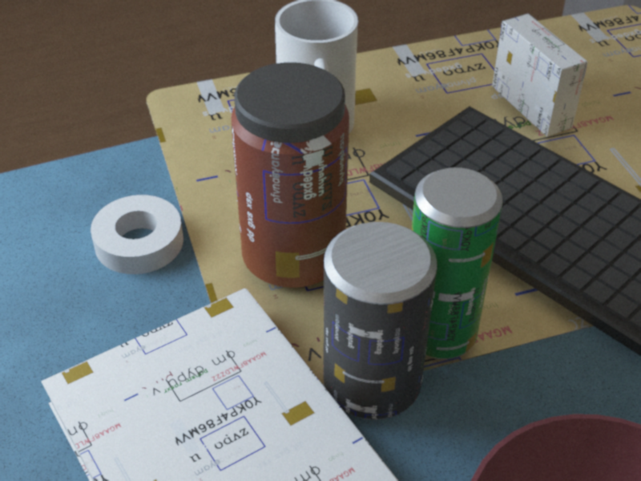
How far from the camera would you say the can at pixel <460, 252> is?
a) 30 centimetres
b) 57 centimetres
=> b
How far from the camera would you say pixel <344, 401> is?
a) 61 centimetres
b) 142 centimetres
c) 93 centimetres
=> a
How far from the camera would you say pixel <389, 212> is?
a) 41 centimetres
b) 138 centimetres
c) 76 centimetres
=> c
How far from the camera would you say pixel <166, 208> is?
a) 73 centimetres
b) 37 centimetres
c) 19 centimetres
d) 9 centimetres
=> a
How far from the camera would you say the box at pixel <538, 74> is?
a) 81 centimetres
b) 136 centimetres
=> a
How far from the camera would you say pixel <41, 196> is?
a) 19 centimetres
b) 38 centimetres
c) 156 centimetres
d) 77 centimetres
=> d
